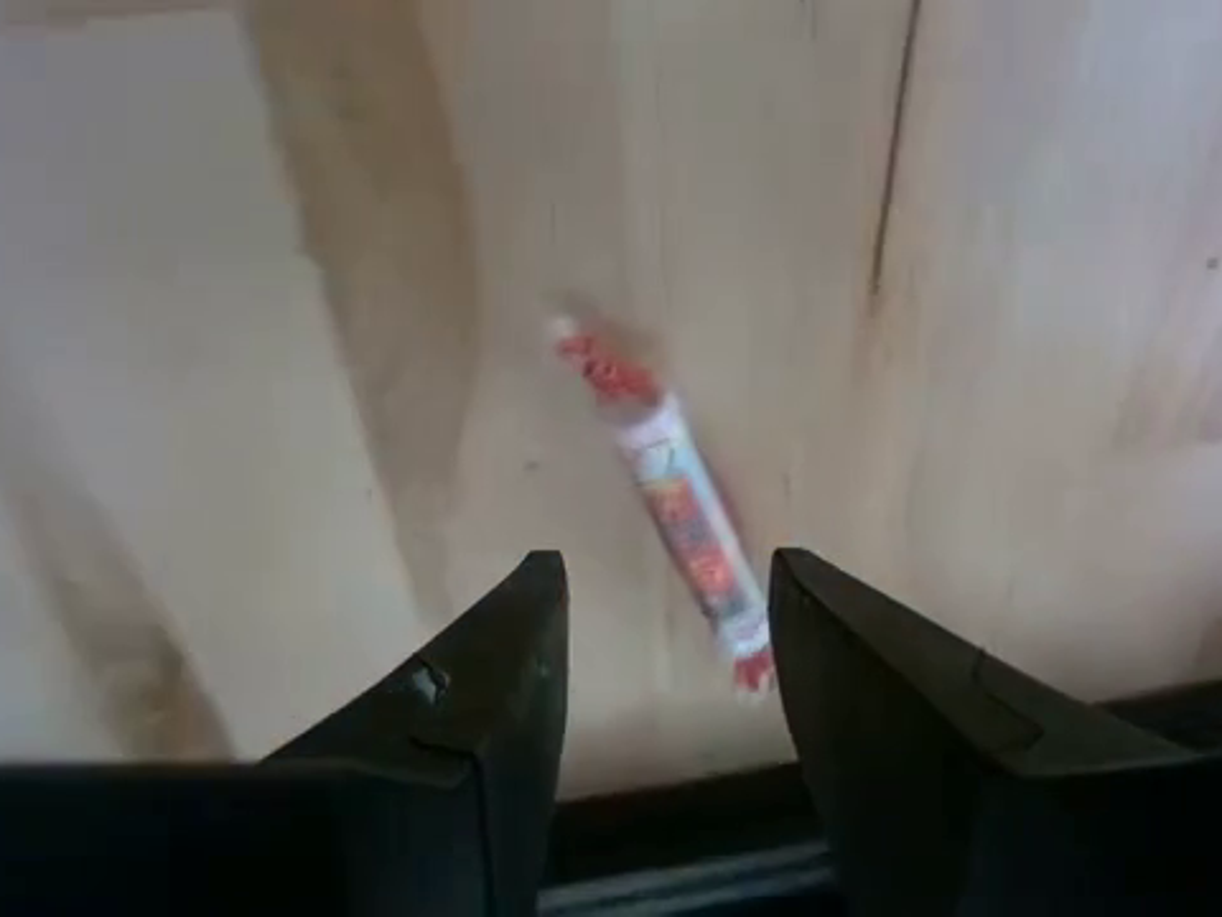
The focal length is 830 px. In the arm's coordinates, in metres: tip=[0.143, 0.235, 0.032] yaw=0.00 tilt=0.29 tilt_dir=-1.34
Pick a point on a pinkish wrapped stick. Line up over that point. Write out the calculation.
Pinkish wrapped stick: pixel (678, 500)
Going straight down, the gripper lands at: (660, 441)
Error right in the image ≈ 0.003 m
Error up in the image ≈ -0.014 m
Image right, in the arm's axes = (cos(yaw), sin(yaw)) = (cos(0.00), sin(0.00)) = (1.000, 0.000)
Image up, in the arm's axes = (-sin(yaw), cos(yaw)) = (0.000, 1.000)
Move = error right · image right + error up · image up = 0.003 · (1.000, 0.000) + (-0.014) · (0.000, 1.000) = (0.003, -0.014) m
New position = tip + move = (0.143, 0.235) + (0.003, -0.014) = (0.146, 0.221) m
Length of the move = √(0.003² + (-0.014)²) = 0.014 m
Lined up to begin with (within 0.02 m)? 0.014 < 0.02, so yes
